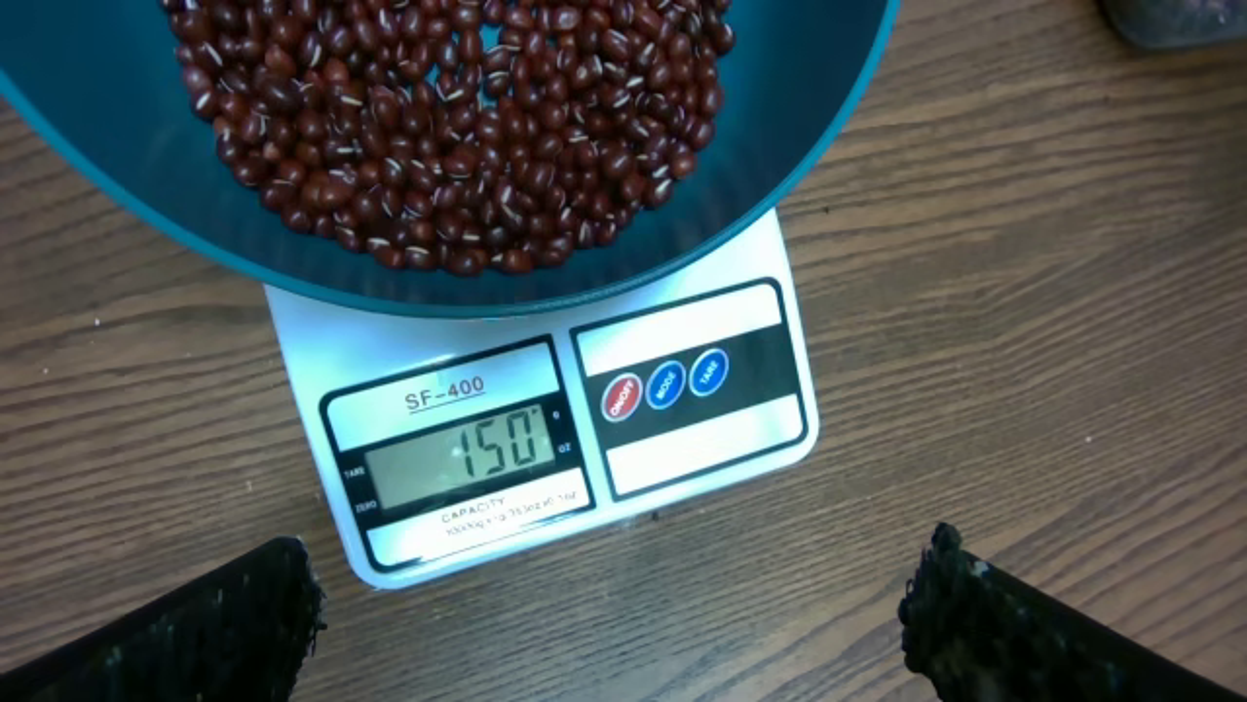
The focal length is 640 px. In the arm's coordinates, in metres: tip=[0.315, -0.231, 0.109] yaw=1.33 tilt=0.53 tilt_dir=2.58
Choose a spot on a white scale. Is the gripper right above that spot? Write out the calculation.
White scale: at (509, 431)
Spot straight below the gripper: (564, 478)
Error right in the picture ≈ -0.017 m
Error up in the picture ≈ 0.014 m
Picture right, in the arm's axes = (cos(yaw), sin(yaw)) = (cos(1.33), sin(1.33)) = (0.238, 0.971)
Picture up, in the arm's axes = (-sin(yaw), cos(yaw)) = (-0.971, 0.238)
Move = error right × picture right + error up × picture up = -0.017 × (0.238, 0.971) + 0.014 × (-0.971, 0.238) = (-0.018, -0.013) m
New position = tip + move = (0.315, -0.231) + (-0.018, -0.013) = (0.297, -0.244) m
Length of the move = √((-0.018)² + (-0.013)²) = 0.022 m
Lined up (within 0.02 m)? 0.022 ≥ 0.02, so no
